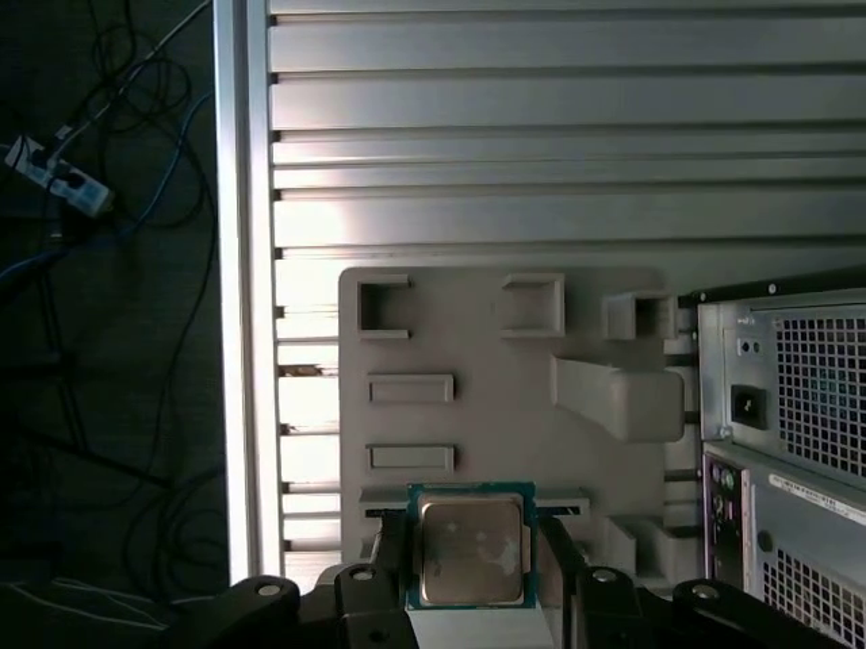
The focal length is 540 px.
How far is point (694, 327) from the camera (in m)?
0.36
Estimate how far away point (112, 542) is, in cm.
119.4
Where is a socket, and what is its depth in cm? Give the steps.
Location: (83, 192)
Opposite edges: (51, 191), (68, 164)
Size in pixels = sqrt((68 - 51)^2 + (191 - 164)^2) = 32 px
True size ≈ 7.1 cm
Distance from the camera = focal length * true size / size in pixels = 540 * 7.1 / 32 = 119.8 cm
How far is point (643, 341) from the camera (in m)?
0.36
